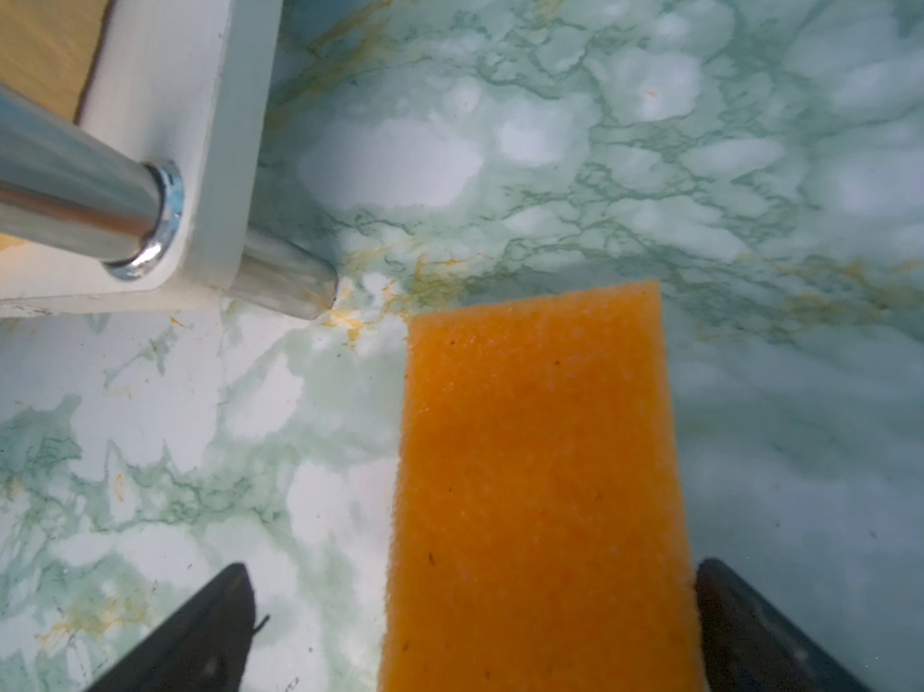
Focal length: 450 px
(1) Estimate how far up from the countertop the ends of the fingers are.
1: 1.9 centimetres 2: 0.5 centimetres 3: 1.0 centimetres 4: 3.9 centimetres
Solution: 4
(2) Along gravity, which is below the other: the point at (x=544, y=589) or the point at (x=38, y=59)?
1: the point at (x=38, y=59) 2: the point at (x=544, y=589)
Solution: 2
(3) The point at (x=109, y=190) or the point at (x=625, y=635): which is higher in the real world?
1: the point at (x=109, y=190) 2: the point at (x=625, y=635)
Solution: 1
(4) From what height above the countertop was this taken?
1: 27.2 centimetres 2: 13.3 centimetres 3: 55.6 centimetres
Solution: 2
